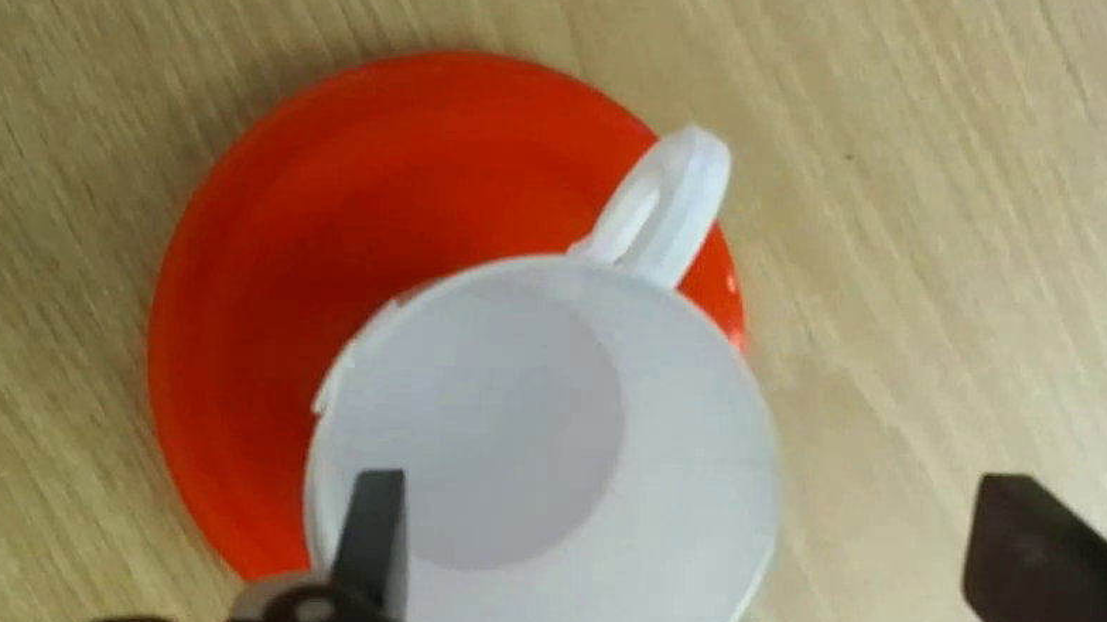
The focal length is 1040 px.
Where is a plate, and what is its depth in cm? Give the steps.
Location: (388, 175)
Opposite edges: (170, 474), (516, 59)
Size in the image = √((516 - 170)² + (474 - 59)²) = 540 px
Real size ≈ 11.4 cm
Depth = focal length × real size / size in the image = 1040 × 11.4 / 540 = 22.0 cm
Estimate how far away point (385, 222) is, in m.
0.221
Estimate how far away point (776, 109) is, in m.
0.239
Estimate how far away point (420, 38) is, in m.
0.222
